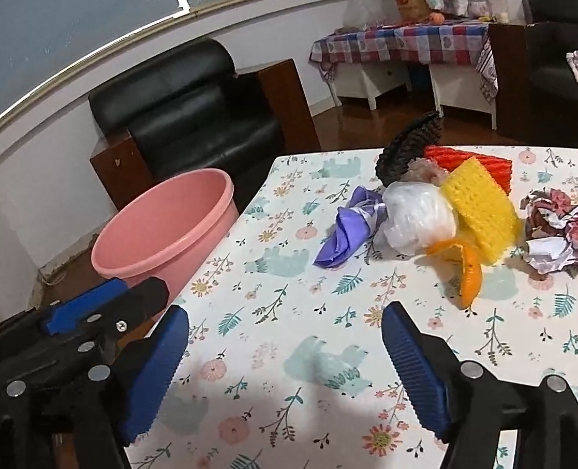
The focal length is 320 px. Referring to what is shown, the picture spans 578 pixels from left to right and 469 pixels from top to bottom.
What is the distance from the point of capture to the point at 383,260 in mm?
268

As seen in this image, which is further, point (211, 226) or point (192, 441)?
point (211, 226)

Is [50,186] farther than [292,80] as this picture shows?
Yes

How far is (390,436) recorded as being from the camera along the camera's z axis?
152mm

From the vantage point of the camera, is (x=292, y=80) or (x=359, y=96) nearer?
(x=292, y=80)

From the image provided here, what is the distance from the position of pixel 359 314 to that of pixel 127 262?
364mm

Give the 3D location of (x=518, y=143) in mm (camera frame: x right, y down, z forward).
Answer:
(1046, -404, 1129)

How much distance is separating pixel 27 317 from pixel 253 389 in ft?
0.520

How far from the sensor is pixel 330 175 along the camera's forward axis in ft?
1.315

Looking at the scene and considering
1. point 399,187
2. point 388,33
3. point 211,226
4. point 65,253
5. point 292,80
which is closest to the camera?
point 399,187

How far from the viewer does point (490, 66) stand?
1032 millimetres

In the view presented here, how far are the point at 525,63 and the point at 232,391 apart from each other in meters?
1.437

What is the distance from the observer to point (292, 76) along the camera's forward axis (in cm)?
120.0

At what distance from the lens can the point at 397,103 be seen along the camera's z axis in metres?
1.917

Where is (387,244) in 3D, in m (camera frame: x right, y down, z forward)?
(0.088, 0.010, 0.277)

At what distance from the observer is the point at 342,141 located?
1.687 meters

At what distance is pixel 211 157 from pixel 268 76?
400 millimetres

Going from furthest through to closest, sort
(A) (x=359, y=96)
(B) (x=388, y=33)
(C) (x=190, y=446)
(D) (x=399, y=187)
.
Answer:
(A) (x=359, y=96), (B) (x=388, y=33), (D) (x=399, y=187), (C) (x=190, y=446)

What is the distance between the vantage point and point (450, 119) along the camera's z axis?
1.501 metres

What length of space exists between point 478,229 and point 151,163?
4.364ft

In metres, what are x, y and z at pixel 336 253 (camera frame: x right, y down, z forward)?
(0.040, 0.016, 0.269)

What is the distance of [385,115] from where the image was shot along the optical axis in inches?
71.39

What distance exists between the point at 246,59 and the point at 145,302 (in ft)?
6.553
